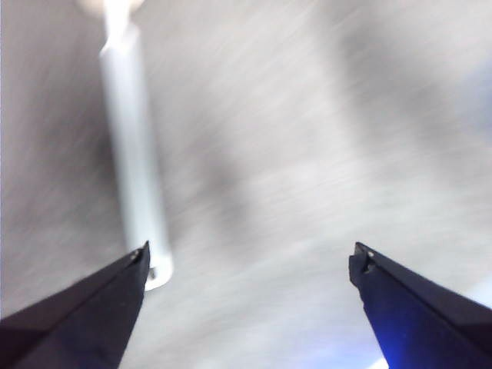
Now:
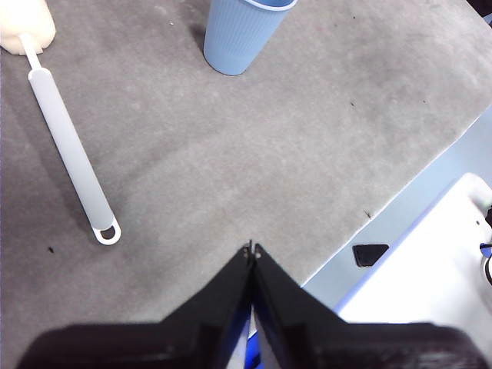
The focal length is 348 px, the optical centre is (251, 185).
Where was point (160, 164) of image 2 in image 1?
[236, 188]
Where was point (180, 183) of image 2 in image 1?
[254, 218]
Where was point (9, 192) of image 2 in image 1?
[52, 190]
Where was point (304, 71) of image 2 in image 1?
[431, 99]
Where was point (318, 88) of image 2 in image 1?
[443, 124]
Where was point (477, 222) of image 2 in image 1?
out of view
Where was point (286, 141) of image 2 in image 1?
[390, 188]
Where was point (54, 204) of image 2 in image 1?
[103, 217]
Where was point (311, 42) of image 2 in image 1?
[447, 62]
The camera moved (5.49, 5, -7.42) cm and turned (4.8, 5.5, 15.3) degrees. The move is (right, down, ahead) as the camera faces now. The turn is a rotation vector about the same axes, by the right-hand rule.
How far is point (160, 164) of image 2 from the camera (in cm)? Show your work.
Match in image 1: (236, 188)
Lens distortion: small
Corrected for the turn = (236, 188) rotated by (-4.8, -5.5, -15.3) degrees = (208, 225)
Shift in y = 225 - 164 = 61 px
Pixels from centre = 225 - 185 = 40 px
Depth = (focal length * move down - pixels from centre * move ahead) / shift = (348 * 5 - 40 * (-7.42)) / 61 = (1740 - (-296.8)) / 61 = 2036.8 / 61 = 33.4 cm
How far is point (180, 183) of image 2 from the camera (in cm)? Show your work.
Match in image 1: (254, 218)
Lens distortion: small
Corrected for the turn = (254, 218) rotated by (-4.8, -5.5, -15.3) degrees = (233, 250)
Shift in y = 250 - 183 = 67 px
Pixels from centre = 250 - 185 = 65 px
Depth = (focal length * move down - pixels from centre * move ahead) / shift = (348 * 5 - 65 * (-7.42)) / 67 = (1740 - (-482.3)) / 67 = 2222.3 / 67 = 33.2 cm
